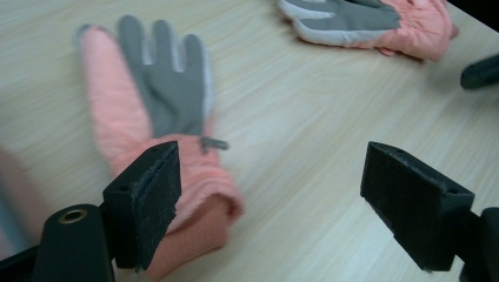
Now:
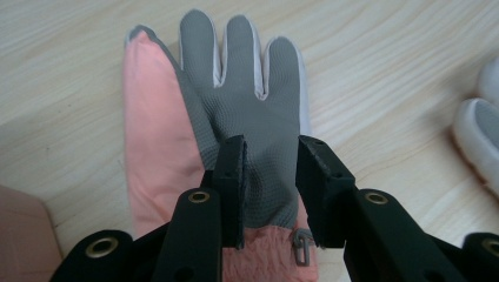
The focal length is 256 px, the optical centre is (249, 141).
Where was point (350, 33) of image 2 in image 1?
[241, 35]
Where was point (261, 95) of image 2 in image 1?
[181, 69]
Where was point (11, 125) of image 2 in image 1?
out of view
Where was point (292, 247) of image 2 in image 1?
[202, 146]
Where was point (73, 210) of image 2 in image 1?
[39, 158]
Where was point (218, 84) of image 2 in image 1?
[150, 63]
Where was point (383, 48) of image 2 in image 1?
[262, 44]
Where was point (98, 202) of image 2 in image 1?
[60, 151]
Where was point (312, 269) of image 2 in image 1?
[213, 156]
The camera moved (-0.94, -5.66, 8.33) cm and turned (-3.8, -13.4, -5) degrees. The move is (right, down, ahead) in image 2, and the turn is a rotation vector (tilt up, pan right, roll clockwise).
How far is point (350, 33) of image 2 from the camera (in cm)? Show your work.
Match in image 1: (241, 35)
Lens distortion: small
Corrected for the turn = (241, 35) rotated by (3.8, 13.4, 5) degrees = (313, 14)
Shift in x = 313 - 350 = -37 px
Pixels from centre = 313 - 249 = 64 px
Depth = (focal length * move right - pixels from centre * move ahead) / shift = (256 * (-0.94) - 64 * 8.33) / (-37) = (-240.64 - 533.12) / (-37) = -773.76 / (-37) = 20.9 cm
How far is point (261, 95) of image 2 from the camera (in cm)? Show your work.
Match in image 1: (181, 69)
Lens distortion: small
Corrected for the turn = (181, 69) rotated by (3.8, 13.4, 5) degrees = (249, 50)
Shift in y = 50 - 95 = -45 px
Pixels from centre = 50 - 141 = -91 px
Depth = (focal length * move down - pixels from centre * move ahead) / shift = (256 * (-5.66) - (-91) * 8.33) / (-45) = (-1448.96 - (-758.03)) / (-45) = -690.93 / (-45) = 15.4 cm
